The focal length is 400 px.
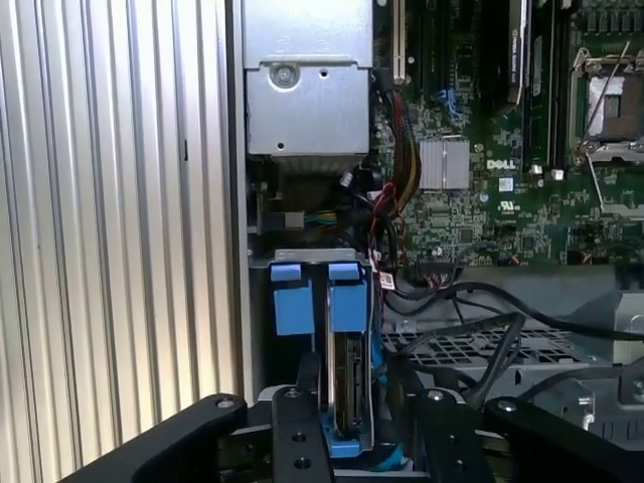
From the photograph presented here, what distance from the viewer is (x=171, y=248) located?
36.6cm

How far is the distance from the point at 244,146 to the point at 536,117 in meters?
0.27

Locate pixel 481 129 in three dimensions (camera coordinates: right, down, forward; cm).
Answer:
(14.2, -10.4, 35.2)

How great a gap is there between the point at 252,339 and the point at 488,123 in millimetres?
280

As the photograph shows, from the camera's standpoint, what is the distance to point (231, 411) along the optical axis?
10.1cm

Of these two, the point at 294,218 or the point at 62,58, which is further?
the point at 62,58

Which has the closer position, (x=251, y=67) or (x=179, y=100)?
(x=251, y=67)

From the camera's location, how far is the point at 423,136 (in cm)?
35.0

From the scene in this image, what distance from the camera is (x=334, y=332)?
0.755ft

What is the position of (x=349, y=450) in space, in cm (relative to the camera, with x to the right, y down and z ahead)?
(1.6, 11.7, 22.7)

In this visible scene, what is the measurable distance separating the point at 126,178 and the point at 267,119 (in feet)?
0.71

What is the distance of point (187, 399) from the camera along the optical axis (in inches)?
14.80

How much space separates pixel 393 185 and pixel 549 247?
0.588ft

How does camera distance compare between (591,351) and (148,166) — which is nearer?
(591,351)

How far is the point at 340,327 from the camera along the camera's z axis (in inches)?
8.81

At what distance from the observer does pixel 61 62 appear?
1.135ft

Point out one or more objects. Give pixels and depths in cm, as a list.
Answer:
- motherboard (483,191): 35.4 cm
- disk (347,386): 23.4 cm

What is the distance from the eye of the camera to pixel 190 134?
1.177 ft
